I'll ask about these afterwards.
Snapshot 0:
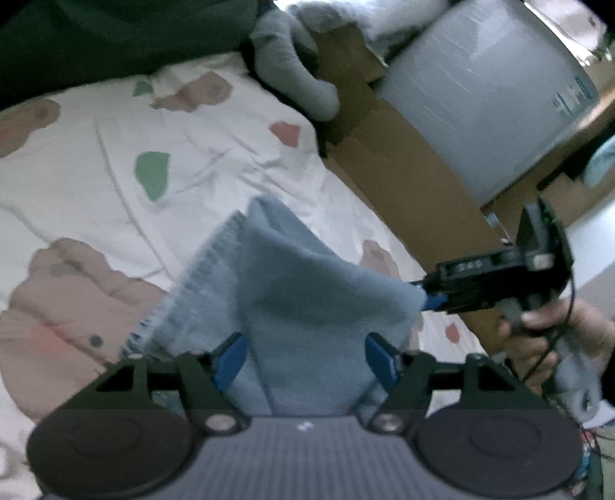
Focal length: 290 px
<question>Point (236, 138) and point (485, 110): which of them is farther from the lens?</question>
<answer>Point (485, 110).</answer>
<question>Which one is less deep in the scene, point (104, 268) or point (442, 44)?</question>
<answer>Point (104, 268).</answer>
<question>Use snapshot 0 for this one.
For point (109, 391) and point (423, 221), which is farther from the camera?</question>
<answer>Point (423, 221).</answer>
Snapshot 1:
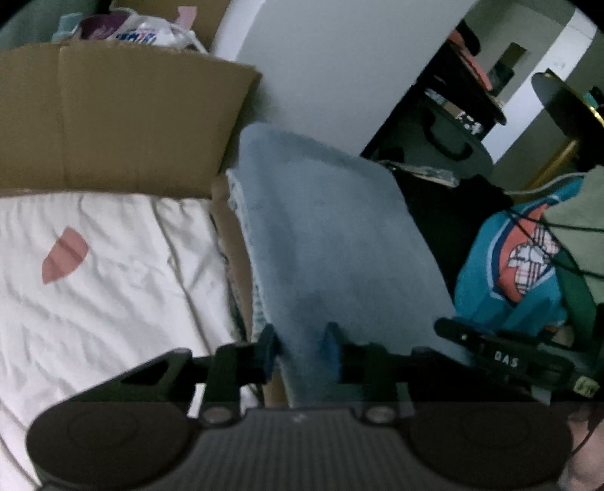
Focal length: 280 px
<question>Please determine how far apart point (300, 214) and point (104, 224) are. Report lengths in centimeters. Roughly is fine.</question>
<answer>24 cm.</answer>
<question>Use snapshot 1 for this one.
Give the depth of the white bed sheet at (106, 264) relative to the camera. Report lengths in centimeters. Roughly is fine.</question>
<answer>25 cm.</answer>
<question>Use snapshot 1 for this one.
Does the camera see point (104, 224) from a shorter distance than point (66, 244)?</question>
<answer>No.</answer>
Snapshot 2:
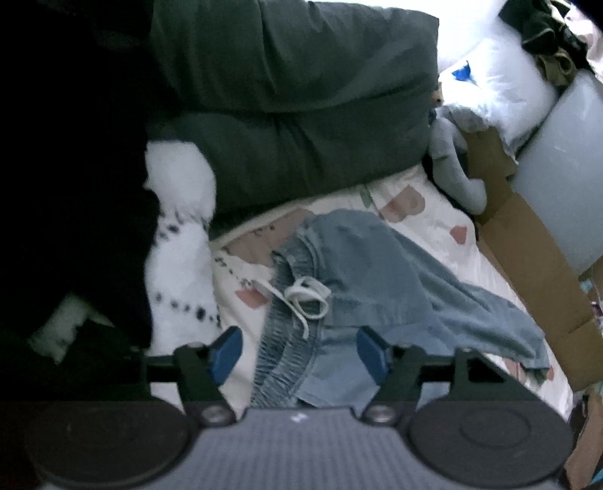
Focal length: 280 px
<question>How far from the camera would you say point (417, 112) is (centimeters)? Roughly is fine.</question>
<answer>55 cm.</answer>
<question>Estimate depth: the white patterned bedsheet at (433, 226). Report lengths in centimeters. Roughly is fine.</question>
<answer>63 cm.</answer>
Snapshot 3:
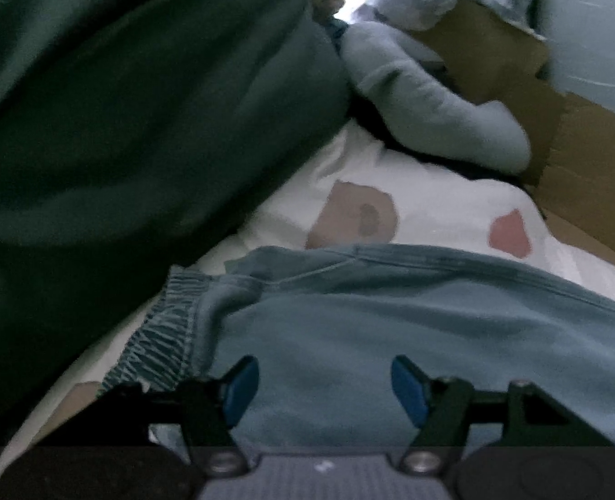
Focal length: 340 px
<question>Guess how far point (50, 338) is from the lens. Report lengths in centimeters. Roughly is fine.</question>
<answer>22 cm.</answer>
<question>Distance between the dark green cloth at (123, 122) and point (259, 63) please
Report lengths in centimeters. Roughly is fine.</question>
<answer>14 cm.</answer>
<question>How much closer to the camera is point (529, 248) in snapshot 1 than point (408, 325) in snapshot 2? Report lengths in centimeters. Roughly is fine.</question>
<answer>17 cm.</answer>
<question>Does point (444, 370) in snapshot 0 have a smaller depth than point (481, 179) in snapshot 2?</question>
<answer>Yes.</answer>
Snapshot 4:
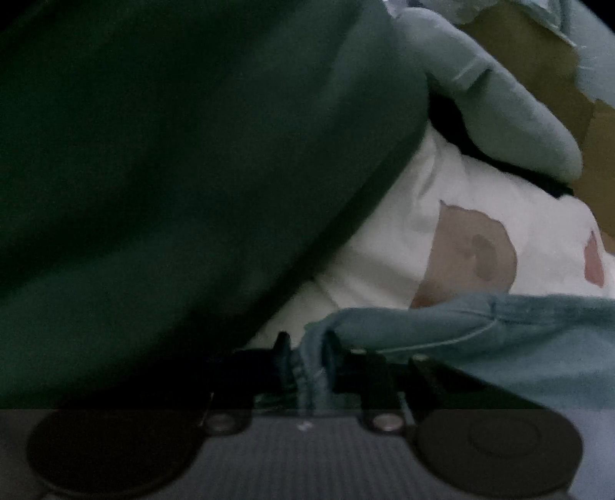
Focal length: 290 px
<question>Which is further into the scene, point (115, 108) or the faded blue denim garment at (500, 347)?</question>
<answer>The faded blue denim garment at (500, 347).</answer>
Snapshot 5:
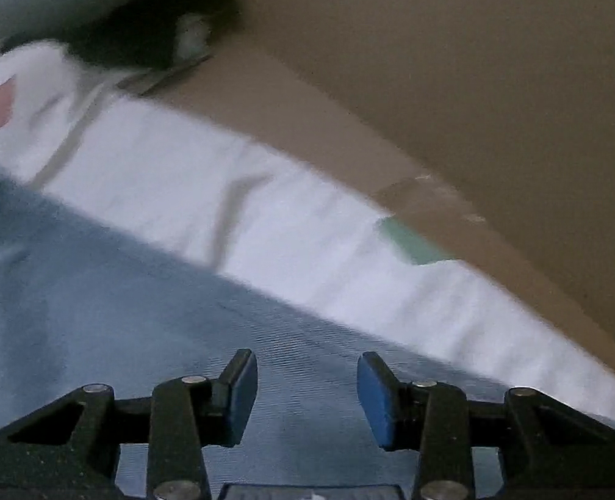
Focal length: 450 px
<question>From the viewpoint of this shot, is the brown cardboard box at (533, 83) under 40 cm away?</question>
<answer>Yes.</answer>
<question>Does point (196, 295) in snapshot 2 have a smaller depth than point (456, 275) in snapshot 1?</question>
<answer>Yes.</answer>
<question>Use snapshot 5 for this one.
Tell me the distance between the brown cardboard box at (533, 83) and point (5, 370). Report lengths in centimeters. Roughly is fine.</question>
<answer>30 cm.</answer>
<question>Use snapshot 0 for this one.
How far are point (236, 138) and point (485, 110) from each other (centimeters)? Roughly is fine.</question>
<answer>70 cm.</answer>
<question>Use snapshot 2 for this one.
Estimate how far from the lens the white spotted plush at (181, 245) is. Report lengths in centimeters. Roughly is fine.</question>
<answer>26 cm.</answer>
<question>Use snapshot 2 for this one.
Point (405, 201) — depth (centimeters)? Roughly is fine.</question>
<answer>64 cm.</answer>
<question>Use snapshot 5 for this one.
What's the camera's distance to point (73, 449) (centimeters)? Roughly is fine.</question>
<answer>6 cm.</answer>
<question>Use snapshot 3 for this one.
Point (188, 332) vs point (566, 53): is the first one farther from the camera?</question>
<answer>No.</answer>
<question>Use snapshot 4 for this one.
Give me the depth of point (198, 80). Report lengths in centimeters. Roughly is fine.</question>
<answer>9 cm.</answer>
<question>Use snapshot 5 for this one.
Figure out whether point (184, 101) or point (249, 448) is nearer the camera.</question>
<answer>Point (249, 448).</answer>
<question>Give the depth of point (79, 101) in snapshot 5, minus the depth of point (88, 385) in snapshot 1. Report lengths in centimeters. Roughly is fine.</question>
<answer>17 cm.</answer>
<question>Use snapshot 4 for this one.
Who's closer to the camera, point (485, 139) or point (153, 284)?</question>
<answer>Point (153, 284).</answer>
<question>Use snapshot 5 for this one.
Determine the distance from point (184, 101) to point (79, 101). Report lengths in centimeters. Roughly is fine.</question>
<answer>10 cm.</answer>
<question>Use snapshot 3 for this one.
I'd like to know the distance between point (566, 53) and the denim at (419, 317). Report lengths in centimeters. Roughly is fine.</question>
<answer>61 cm.</answer>
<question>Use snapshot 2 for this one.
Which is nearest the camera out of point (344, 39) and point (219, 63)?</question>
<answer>Point (219, 63).</answer>
